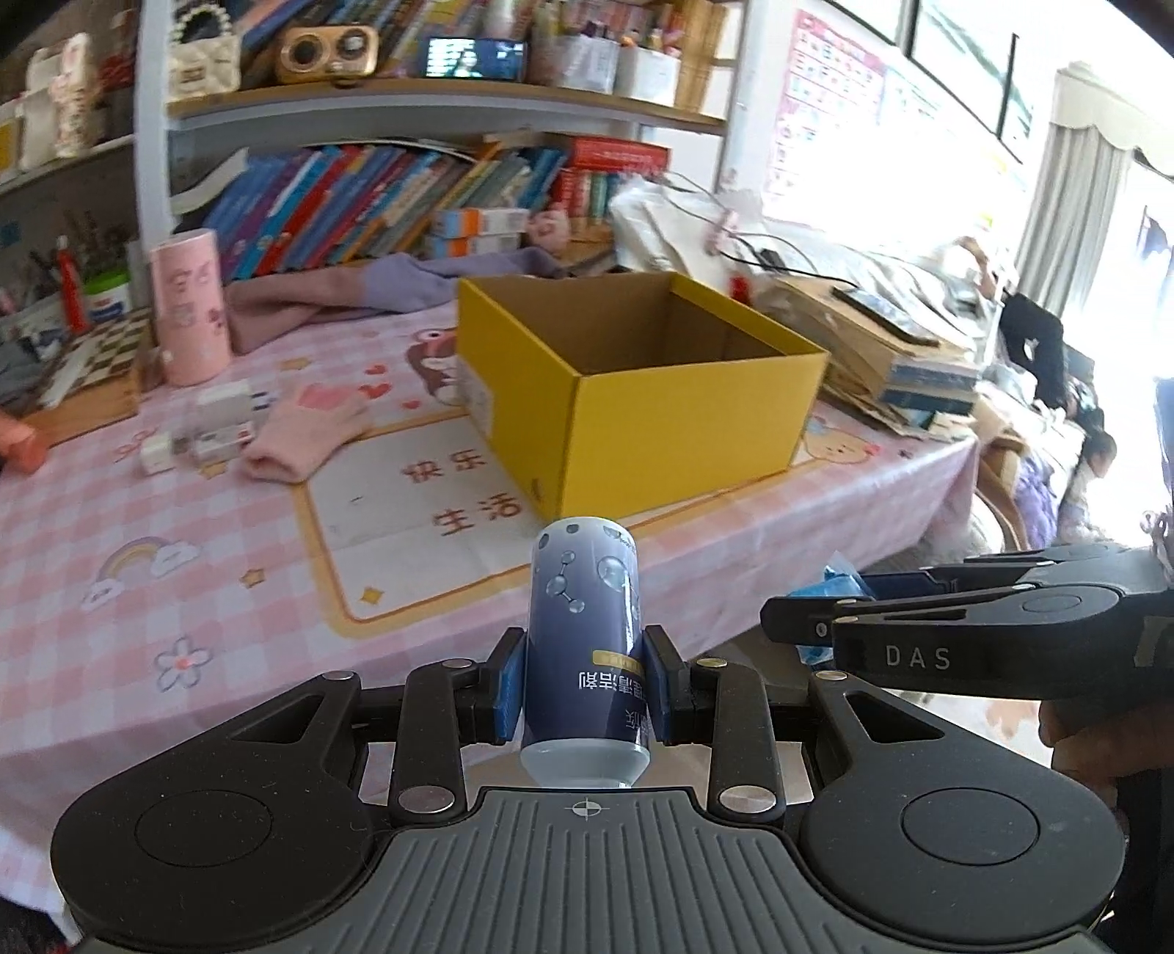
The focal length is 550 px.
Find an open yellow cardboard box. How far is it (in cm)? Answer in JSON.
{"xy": [632, 397], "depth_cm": 32.1}
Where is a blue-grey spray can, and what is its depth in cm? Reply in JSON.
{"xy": [585, 646], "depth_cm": 12.2}
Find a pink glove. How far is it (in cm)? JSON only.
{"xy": [305, 430], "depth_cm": 40.1}
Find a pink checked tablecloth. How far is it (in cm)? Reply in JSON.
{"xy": [184, 529], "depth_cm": 31.5}
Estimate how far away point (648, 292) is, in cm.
52.9
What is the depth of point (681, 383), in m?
0.334
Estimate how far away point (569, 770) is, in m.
0.110
